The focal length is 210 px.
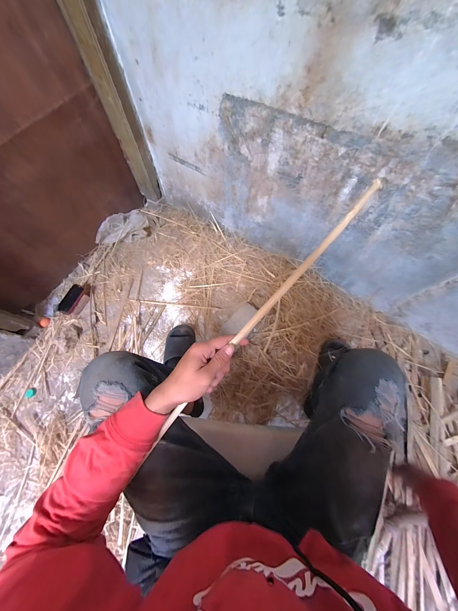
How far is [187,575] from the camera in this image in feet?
0.90

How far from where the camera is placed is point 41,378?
0.86 m

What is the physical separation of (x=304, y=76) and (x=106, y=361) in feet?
2.42

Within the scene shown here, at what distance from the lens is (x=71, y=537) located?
0.27 metres

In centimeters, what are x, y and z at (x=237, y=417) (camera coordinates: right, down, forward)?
(3.2, 42.6, 80.6)

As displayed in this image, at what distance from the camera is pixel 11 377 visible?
85.3 cm

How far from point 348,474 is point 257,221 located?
2.847 ft

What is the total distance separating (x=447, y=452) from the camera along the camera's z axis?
72.6cm

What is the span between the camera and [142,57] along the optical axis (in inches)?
25.10

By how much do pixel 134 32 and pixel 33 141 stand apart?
453 millimetres

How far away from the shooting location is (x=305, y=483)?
0.39m

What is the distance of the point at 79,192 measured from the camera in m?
0.88

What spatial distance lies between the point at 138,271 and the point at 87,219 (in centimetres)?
30.7

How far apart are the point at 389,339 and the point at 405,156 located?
661mm

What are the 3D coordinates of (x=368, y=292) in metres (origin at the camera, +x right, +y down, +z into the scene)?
(0.583, -0.053, 0.884)

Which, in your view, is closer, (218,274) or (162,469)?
(162,469)

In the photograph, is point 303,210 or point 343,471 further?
point 303,210

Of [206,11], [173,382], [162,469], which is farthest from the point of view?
[206,11]

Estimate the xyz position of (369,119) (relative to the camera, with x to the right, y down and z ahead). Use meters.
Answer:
(0.316, -0.419, 0.478)

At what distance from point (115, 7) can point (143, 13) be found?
101 millimetres

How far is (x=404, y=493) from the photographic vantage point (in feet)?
2.16

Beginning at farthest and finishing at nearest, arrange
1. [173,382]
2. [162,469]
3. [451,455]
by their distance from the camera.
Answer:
[451,455] → [162,469] → [173,382]

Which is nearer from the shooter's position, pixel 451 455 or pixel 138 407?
pixel 138 407
